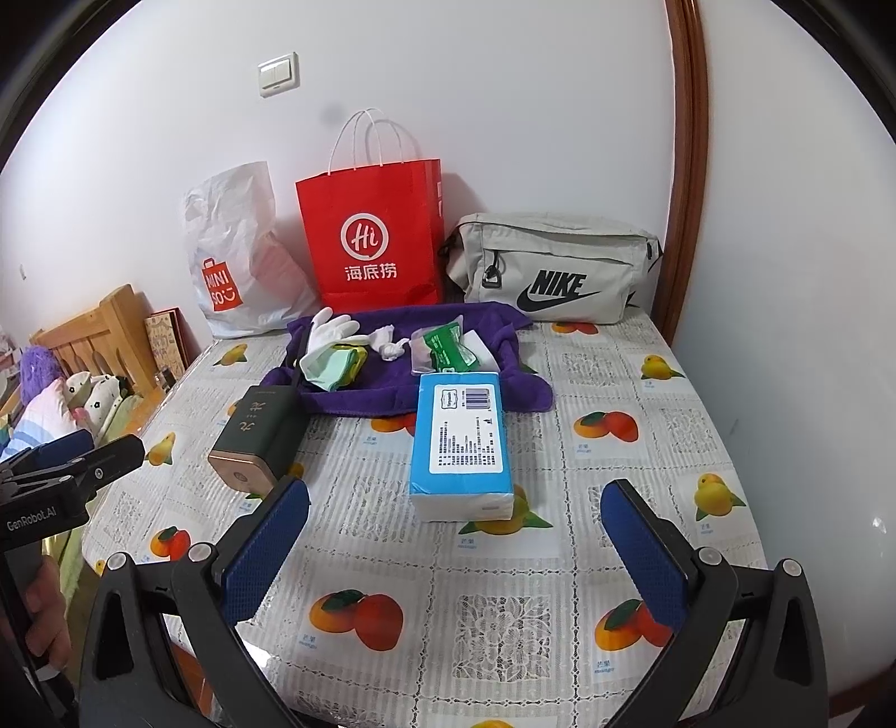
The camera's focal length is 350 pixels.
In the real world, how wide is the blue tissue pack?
8.6 cm
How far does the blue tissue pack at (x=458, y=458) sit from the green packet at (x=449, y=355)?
18.1 cm
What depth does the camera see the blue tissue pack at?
30.1 cm
